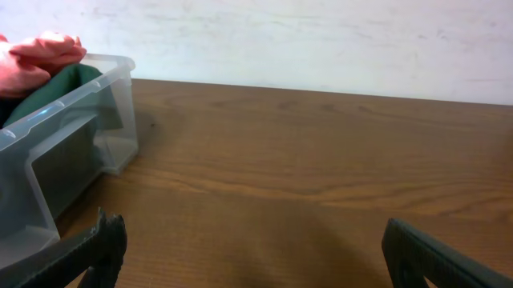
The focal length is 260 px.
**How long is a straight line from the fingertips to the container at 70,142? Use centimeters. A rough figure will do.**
approx 27 cm

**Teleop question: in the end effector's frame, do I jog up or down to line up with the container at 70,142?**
For pointing at the container at 70,142, the required vertical shift in the gripper's frame is down.

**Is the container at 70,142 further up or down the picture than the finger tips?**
The container at 70,142 is further up in the picture.

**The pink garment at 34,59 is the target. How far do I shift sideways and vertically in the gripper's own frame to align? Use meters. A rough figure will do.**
Move the gripper 0.24 m to the left and 0.04 m up.

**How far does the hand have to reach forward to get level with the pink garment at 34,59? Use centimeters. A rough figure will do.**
The pink garment at 34,59: 22 cm.

